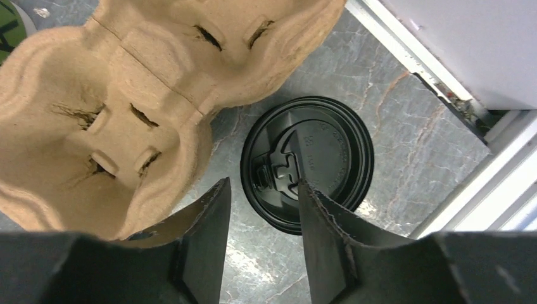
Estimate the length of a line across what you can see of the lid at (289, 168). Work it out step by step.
Actual size ≈ 9.5 cm
Edge pixels: (244, 189), (368, 135)
Size in pixels = √((368 - 244)² + (189 - 135)²) = 135 px
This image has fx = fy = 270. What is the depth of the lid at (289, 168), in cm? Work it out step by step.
Distance from the camera = focal length · actual size / size in pixels = 270 · 9.5 / 135 = 19.0 cm
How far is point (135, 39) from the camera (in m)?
0.13
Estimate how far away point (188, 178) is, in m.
0.14
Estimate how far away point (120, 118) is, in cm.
17.3
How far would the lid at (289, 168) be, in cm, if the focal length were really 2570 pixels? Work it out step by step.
Distance from the camera = focal length · actual size / size in pixels = 2570 · 9.5 / 135 = 180.9 cm
